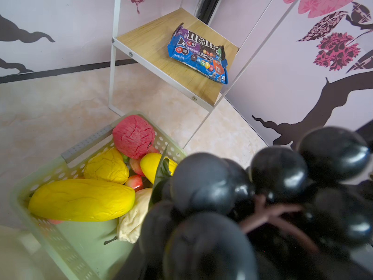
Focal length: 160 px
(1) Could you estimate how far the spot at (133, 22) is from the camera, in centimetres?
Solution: It's 44.5 cm away.
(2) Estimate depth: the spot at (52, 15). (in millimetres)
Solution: It's 313 mm away.
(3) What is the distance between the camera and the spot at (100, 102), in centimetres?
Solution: Maybe 36.7 cm.
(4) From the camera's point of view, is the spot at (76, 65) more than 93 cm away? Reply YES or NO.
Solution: NO.
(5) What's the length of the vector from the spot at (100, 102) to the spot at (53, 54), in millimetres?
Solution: Around 158 mm.
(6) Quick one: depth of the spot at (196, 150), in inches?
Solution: About 16.5 in.
